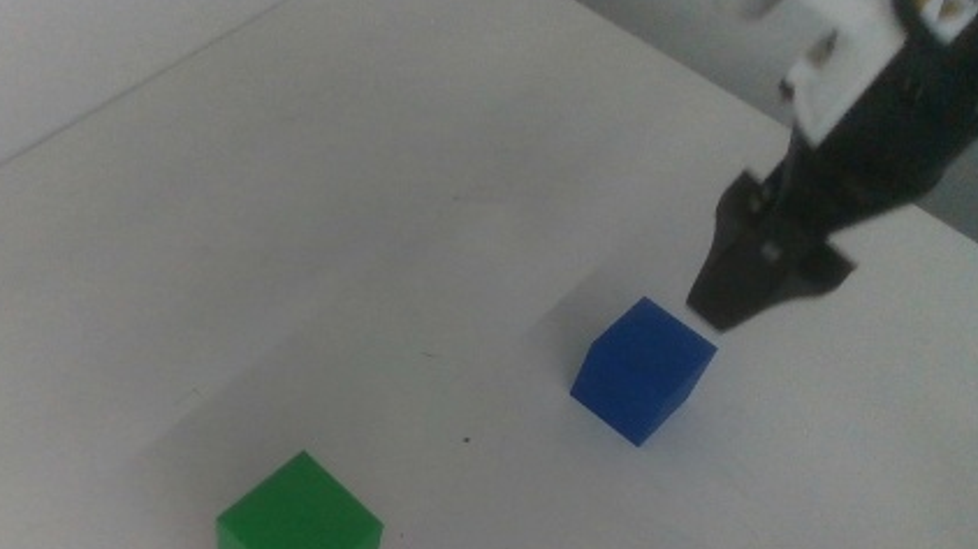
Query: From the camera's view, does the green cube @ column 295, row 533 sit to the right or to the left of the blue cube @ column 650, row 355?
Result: left
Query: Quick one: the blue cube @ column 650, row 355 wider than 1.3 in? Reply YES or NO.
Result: YES
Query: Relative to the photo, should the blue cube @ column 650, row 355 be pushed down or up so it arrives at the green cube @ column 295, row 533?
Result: down
